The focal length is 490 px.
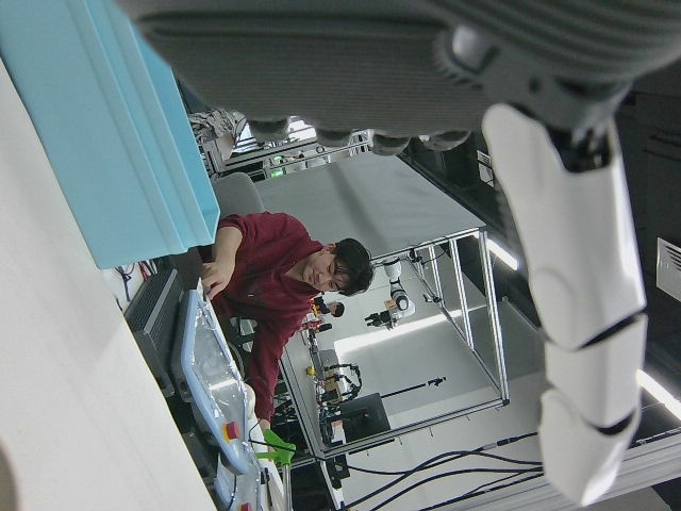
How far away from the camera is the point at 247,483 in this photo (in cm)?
108.3

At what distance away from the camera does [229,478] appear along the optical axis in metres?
0.976

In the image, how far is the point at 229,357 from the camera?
1.018 meters

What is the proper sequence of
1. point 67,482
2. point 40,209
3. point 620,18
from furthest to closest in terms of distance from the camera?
point 40,209 → point 67,482 → point 620,18

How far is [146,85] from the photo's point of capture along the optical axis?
0.531 metres

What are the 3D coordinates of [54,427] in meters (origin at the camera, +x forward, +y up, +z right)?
(0.422, -0.150, -0.247)

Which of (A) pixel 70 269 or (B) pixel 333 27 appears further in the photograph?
(A) pixel 70 269

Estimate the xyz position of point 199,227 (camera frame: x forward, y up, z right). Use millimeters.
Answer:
(589, 31, -171)

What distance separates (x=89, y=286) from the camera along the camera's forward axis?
1.802 feet

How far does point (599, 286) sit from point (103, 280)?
1.949 feet

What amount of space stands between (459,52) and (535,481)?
867 mm

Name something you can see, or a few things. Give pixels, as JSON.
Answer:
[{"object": "seated person", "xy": [276, 277]}]

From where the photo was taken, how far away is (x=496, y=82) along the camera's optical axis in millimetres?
79

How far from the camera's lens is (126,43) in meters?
0.516

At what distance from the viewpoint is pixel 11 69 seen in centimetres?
51.0

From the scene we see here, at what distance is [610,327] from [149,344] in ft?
2.362

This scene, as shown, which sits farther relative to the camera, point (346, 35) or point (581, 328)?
point (581, 328)

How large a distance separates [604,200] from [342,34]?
5.3 centimetres
